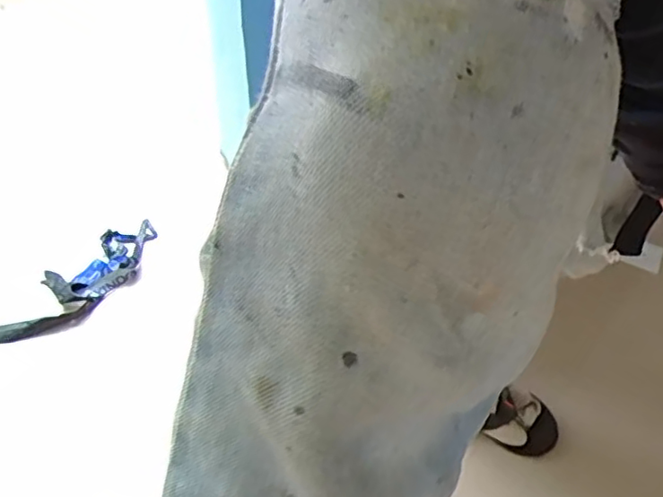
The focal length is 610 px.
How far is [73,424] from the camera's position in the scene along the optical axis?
1.138m

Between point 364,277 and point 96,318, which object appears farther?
point 96,318

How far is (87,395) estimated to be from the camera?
3.779ft

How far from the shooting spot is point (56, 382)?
1.118 meters

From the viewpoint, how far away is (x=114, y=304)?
1.174 meters

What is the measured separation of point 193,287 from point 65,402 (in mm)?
356

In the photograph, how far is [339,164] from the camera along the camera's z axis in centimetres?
14.5

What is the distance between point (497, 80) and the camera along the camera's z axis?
5.70 inches

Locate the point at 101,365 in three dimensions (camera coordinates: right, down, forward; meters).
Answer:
(-0.442, 0.225, 1.168)

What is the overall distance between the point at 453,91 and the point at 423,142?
0.014m

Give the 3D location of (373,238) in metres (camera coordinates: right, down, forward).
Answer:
(0.010, -0.002, 0.145)

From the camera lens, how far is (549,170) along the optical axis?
0.151 m

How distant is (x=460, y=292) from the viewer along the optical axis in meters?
0.156

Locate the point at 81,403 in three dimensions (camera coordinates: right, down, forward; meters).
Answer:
(-0.472, 0.292, 1.146)

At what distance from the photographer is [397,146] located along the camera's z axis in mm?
139

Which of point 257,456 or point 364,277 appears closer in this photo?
point 364,277

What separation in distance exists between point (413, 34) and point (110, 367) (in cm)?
116.3

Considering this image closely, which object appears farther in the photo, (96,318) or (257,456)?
(96,318)

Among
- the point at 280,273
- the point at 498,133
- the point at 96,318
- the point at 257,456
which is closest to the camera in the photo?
the point at 498,133

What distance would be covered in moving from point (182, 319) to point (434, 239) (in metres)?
1.240

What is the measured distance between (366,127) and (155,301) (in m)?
1.188

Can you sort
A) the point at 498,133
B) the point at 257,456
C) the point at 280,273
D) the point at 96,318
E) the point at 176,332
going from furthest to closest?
1. the point at 176,332
2. the point at 96,318
3. the point at 257,456
4. the point at 280,273
5. the point at 498,133

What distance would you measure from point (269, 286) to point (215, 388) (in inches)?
1.85
